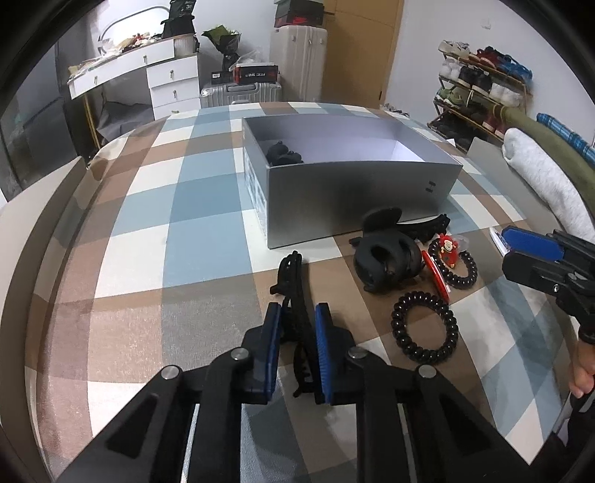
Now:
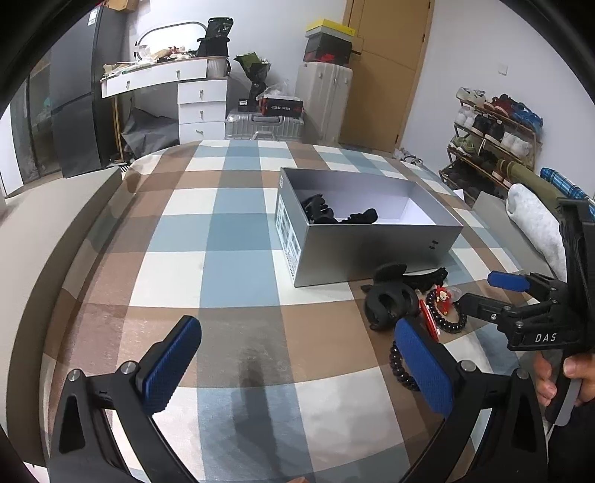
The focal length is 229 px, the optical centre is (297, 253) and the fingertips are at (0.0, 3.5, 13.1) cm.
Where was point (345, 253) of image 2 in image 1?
[322, 201]
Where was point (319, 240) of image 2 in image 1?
[285, 185]
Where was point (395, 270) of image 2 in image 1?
[387, 216]
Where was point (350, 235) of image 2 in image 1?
[322, 177]
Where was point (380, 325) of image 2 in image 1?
[376, 285]
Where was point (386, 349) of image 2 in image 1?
[387, 315]
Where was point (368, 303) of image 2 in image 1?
[359, 259]
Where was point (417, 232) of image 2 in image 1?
[407, 171]
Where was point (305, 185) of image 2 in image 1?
[272, 135]
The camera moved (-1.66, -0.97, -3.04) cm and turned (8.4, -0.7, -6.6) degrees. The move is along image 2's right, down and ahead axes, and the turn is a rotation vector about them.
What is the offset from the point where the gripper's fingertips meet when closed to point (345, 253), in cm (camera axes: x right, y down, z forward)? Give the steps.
Same point in image 1: (322, 201)
Lens distortion: small
With the camera's turn undone = (322, 201) rotated by (-8.4, 0.7, 6.6) degrees = (328, 239)
Shift in x = 328 − 345 = -17 px
Pixels from centre = 328 − 297 = 31 px
Depth = (focal length × move right − pixels from centre × move ahead) / shift = (229 × (-1.66) − 31 × (-3.04)) / (-17) = (-380.14 − (-94.24)) / (-17) = -285.9 / (-17) = 16.8 cm
Right of the camera = (x − centre x) × depth / focal length = (345 − 297) × 16.8 / 229 = 3.5 cm
Down from the camera = (y − centre y) × depth / focal length = (253 − 253) × 16.8 / 229 = 0.0 cm
From the fingertips = (right, down, depth) − fingertips = (3.5, 0.0, 16.8) − (0.0, 3.5, 13.1) = (3.5, -3.5, 3.7) cm
Would the fingertips close on that exact spot? no
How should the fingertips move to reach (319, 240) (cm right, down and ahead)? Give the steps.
Same point in image 1: (285, 185)
Lens distortion: small
With the camera's turn undone = (285, 185) rotated by (-8.4, 0.7, 6.6) degrees = (294, 219)
Shift in x = 294 − 319 = -25 px
Pixels from centre = 294 − 297 = -3 px
Depth = (focal length × move right − pixels from centre × move ahead) / shift = (229 × (-1.66) − (-3) × (-3.04)) / (-25) = (-380.14 − 9.12) / (-25) = -389.26 / (-25) = 15.6 cm
Right of the camera = (x − centre x) × depth / focal length = (319 − 297) × 15.6 / 229 = 1.5 cm
Down from the camera = (y − centre y) × depth / focal length = (240 − 253) × 15.6 / 229 = -0.9 cm
From the fingertips = (right, down, depth) − fingertips = (1.5, -0.9, 15.6) − (0.0, 3.5, 13.1) = (1.5, -4.4, 2.5) cm
Would the fingertips close on that exact spot? no
